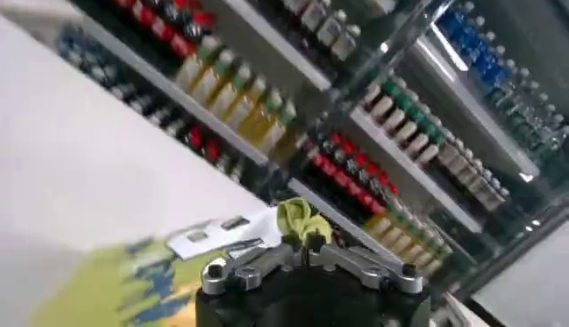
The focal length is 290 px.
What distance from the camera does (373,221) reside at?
1.286 m

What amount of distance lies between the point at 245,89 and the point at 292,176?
1.158ft

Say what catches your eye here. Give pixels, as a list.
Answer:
- T-shirt (303, 219)

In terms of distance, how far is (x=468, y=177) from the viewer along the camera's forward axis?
4.154 feet

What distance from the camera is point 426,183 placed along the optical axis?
1.231 m

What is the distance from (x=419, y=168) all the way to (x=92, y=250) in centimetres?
118.2

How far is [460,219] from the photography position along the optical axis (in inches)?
52.29

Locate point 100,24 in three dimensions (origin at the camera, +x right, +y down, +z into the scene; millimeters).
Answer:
(-572, -441, 898)

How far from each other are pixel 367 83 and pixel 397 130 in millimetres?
323

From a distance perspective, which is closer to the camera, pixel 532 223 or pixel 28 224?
pixel 28 224

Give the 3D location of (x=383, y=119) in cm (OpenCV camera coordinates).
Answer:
(39.0, -18.9, 116.3)

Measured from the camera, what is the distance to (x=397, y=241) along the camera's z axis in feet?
4.338

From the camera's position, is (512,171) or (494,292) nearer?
(512,171)

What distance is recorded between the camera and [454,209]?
4.259 feet

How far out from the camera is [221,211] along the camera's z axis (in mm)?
467

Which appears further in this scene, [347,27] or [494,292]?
[494,292]

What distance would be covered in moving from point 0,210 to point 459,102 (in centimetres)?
143.8

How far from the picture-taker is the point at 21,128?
0.311 meters
